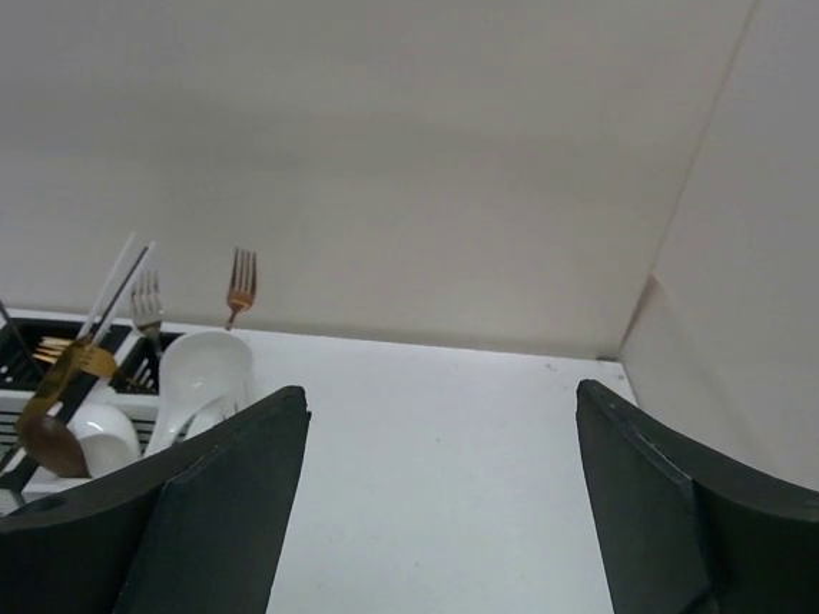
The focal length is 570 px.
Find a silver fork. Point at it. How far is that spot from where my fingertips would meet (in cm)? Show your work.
Where the fingertips would meet: pixel (441, 395), depth ≈ 14.9 cm
Silver fork: pixel (145, 295), depth ≈ 52.1 cm
Ahead = object depth − fingertip depth = 52.1 − 14.9 = 37.2 cm
Right of the fingertips ≈ -28.8 cm
Down from the fingertips ≈ -4.4 cm
Straight-line distance = √(ahead² + right² + down²) = √(37.2² + (-28.8)² + (-4.4)²) = 47.3 cm
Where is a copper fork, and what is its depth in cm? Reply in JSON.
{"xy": [244, 285], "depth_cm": 53.5}
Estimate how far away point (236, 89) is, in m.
0.578
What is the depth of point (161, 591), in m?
0.077
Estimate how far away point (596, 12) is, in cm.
55.4
